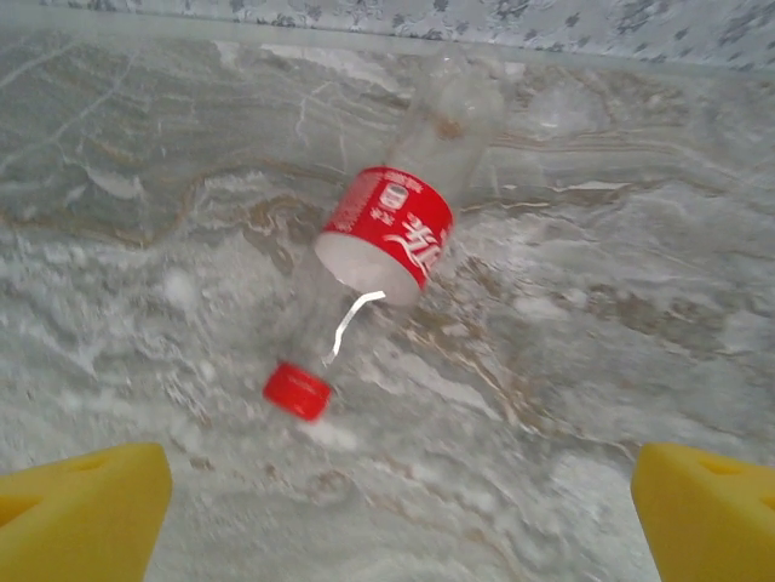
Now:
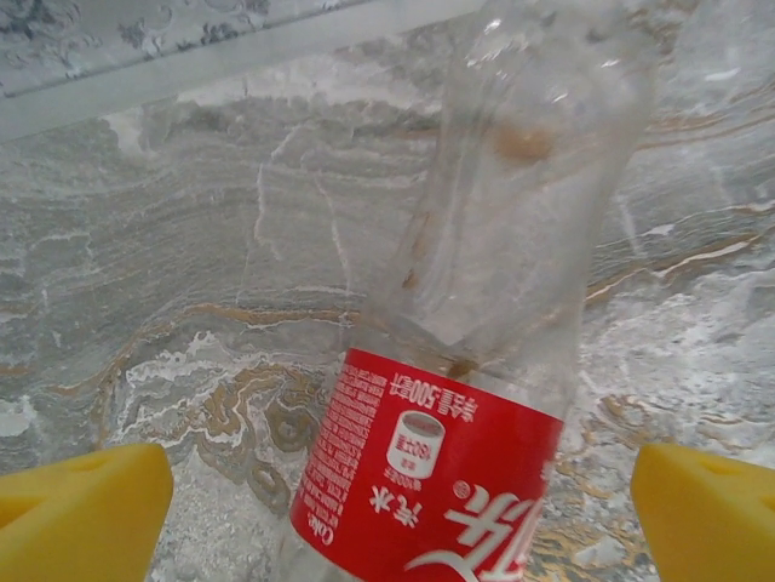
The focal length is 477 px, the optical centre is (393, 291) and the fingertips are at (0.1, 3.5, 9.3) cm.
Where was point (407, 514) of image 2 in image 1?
[388, 220]
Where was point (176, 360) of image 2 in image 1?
[237, 182]
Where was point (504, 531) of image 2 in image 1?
[424, 243]
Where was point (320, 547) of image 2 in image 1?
[344, 233]
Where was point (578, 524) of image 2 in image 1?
[447, 314]
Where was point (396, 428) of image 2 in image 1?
[385, 189]
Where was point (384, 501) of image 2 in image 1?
[378, 214]
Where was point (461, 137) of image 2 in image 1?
[418, 114]
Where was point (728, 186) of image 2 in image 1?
[544, 175]
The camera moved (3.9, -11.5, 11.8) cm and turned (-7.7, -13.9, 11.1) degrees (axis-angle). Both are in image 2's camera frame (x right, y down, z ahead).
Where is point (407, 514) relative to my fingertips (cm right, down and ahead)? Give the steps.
Match in image 1: (388, 220)
Lens distortion: small
Without the rotation = (388, 220) rotated by (7.7, 13.9, -11.1) degrees = (486, 141)
Parallax in y = 141 - 514 = -373 px
Pixels from centre = 141 - 291 = -150 px
Depth = (focal length * move down - pixels from centre * move ahead) / parallax = (477 * (-11.5) - (-150) * 11.8) / (-373) = (-5485.5 - (-1770)) / (-373) = -3715.5 / (-373) = 10.0 cm
Right of the camera = (x - centre x) * depth / focal length = (407 - 393) * 10.0 / 477 = 0.3 cm
Down from the camera = (y - centre y) * depth / focal length = (514 - 291) * 10.0 / 477 = 4.7 cm
Offset = (right, down, depth) - fingertips = (0.3, 4.7, 10.0) - (0.1, 3.5, 9.3) = (0.2, 1.2, 0.7) cm
Is that point where the fingertips would close? maybe
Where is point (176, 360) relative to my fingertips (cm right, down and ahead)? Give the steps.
Match in image 1: (237, 182)
Lens distortion: small
Without the rotation = (237, 182) rotated by (7.7, 13.9, -11.1) degrees = (331, 141)
Parallax in y = 141 - 360 = -219 px
Pixels from centre = 141 - 291 = -150 px
Depth = (focal length * move down - pixels from centre * move ahead) / parallax = (477 * (-11.5) - (-150) * 11.8) / (-219) = (-5485.5 - (-1770)) / (-219) = -3715.5 / (-219) = 17.0 cm
Right of the camera = (x - centre x) * depth / focal length = (176 - 393) * 17.0 / 477 = -7.7 cm
Down from the camera = (y - centre y) * depth / focal length = (360 - 291) * 17.0 / 477 = 2.5 cm
Offset = (right, down, depth) - fingertips = (-7.7, 2.5, 17.0) - (0.1, 3.5, 9.3) = (-7.8, -1.0, 7.7) cm
Is that point where the fingertips would close? no
